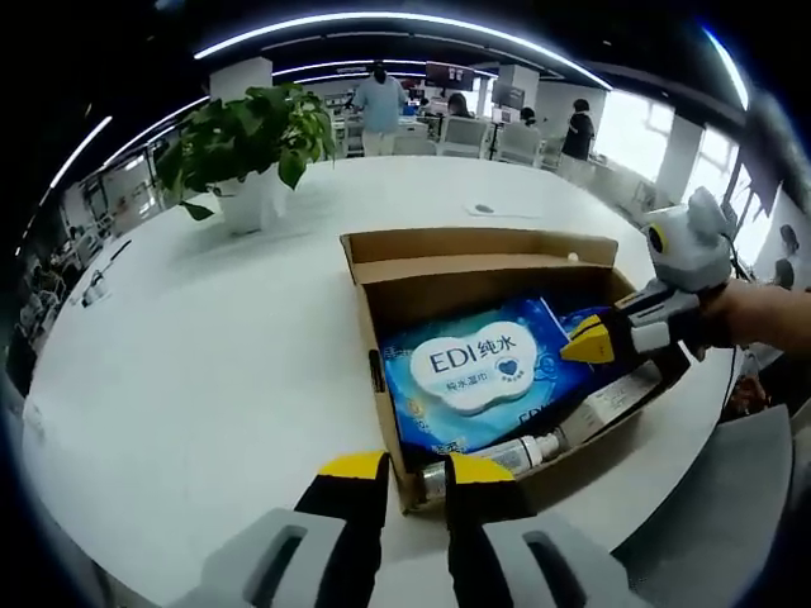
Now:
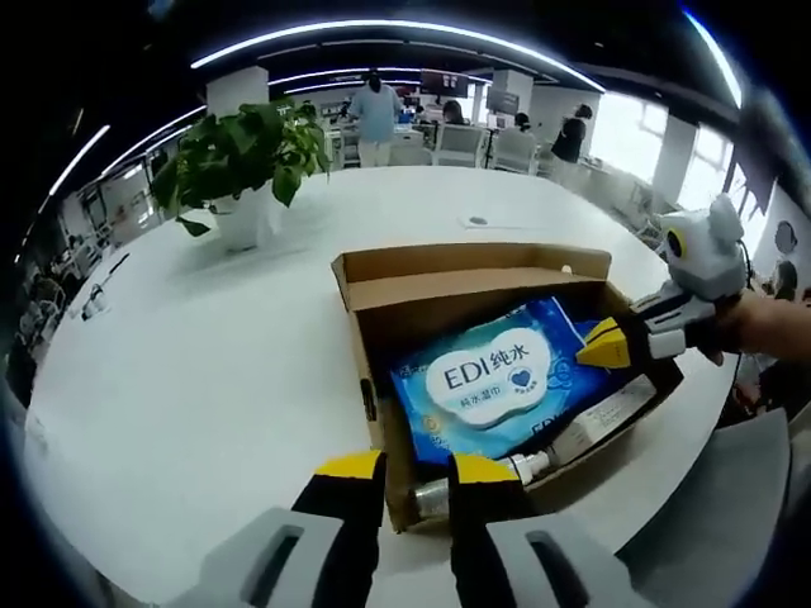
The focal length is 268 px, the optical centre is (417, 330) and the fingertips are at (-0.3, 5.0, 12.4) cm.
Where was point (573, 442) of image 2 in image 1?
[583, 424]
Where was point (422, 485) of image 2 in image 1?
[426, 467]
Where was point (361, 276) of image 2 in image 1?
[366, 258]
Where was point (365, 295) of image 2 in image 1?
[371, 273]
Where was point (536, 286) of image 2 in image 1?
[544, 268]
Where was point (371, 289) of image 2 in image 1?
[377, 268]
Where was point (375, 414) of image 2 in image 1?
[383, 386]
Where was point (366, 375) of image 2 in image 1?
[375, 346]
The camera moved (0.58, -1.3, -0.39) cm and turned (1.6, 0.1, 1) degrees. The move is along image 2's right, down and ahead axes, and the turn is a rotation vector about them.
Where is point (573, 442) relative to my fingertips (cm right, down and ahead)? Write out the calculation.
In image 1: (583, 424)
Lens distortion: too large to triangulate
Depth by eye ≈ 17.3 cm
Right of the camera ≈ 12.4 cm
Down from the camera ≈ 8.9 cm
From the fingertips = (right, down, depth) - fingertips = (12.4, 8.9, 17.3) - (-0.3, 5.0, 12.4) = (12.7, 3.9, 4.9) cm
Is that point where the fingertips would close? no
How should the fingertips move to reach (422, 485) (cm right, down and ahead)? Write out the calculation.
In image 1: (426, 467)
Lens distortion: too large to triangulate
Depth by eye ≈ 17.2 cm
Right of the camera ≈ 0.3 cm
Down from the camera ≈ 11.3 cm
From the fingertips = (right, down, depth) - fingertips = (0.3, 11.3, 17.2) - (-0.3, 5.0, 12.4) = (0.6, 6.3, 4.8) cm
Is that point where the fingertips would close? no
